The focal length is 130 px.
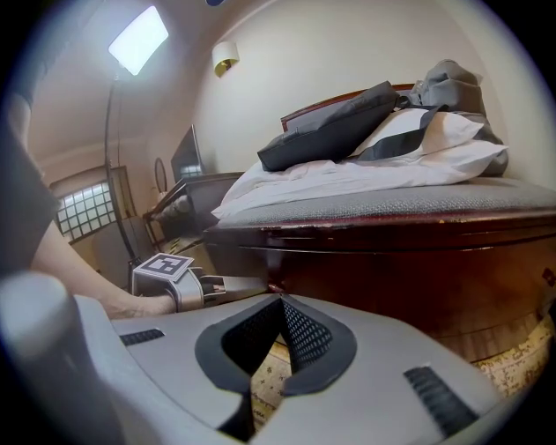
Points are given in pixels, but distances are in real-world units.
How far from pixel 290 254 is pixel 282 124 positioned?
2.481 ft

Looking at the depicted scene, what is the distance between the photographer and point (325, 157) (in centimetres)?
35.2

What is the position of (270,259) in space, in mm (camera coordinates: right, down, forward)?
(-12, 58, 203)

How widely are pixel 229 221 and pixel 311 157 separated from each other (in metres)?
0.284

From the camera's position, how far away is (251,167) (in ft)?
1.650

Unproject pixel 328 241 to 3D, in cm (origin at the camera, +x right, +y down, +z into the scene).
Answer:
(5.7, 2.2, 14.4)

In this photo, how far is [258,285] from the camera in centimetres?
20.2

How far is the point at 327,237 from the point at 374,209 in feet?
0.212

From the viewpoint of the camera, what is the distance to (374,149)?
0.209m

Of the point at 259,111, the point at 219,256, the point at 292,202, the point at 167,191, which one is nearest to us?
the point at 292,202

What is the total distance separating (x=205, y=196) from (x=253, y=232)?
25.32 inches

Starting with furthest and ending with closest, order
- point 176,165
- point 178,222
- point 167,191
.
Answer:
point 167,191 > point 176,165 > point 178,222

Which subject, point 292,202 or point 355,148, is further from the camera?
point 355,148

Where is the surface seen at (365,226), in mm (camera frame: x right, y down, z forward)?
(86, 3, 118)

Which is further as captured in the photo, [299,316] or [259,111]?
[259,111]

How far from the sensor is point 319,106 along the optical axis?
1.716 ft

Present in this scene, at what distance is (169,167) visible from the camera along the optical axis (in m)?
1.732

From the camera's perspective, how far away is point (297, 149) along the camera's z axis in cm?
33.9

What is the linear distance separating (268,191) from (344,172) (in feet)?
0.620

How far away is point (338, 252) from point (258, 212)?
172 mm

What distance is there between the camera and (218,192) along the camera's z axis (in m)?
0.769

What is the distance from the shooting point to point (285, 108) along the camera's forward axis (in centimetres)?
62.3

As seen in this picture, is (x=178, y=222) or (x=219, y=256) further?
(x=178, y=222)
